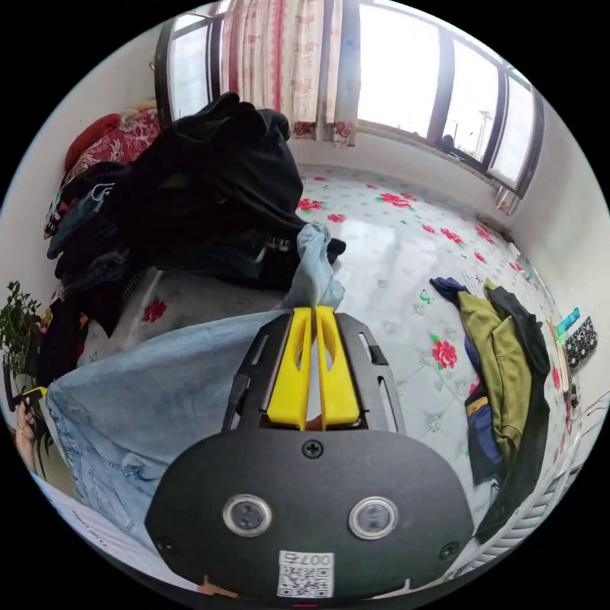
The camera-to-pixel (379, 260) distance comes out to 52.4cm.
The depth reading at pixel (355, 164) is 100.2cm.
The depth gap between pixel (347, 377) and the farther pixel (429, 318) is 33.9cm.
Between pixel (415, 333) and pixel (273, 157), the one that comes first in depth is pixel (273, 157).
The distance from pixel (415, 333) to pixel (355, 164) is 126.9cm.
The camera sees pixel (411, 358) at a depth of 35.1cm.
